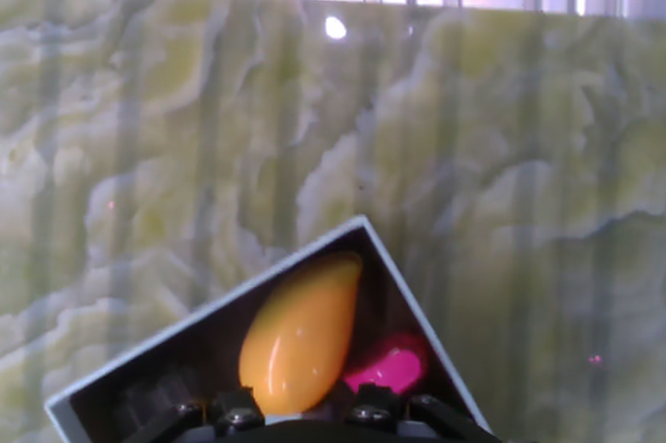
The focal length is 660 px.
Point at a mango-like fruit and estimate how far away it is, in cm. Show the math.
Pixel: (298, 343)
Edge pixels: (276, 414), (321, 257)
Apparent span = √((321 − 276)² + (414 − 257)²) = 163 px
Real span ≈ 7.3 cm
Distance from the camera = focal length × real span / apparent span = 660 × 7.3 / 163 = 29.6 cm
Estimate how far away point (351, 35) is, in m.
0.323
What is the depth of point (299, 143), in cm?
32.3
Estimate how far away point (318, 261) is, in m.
0.306
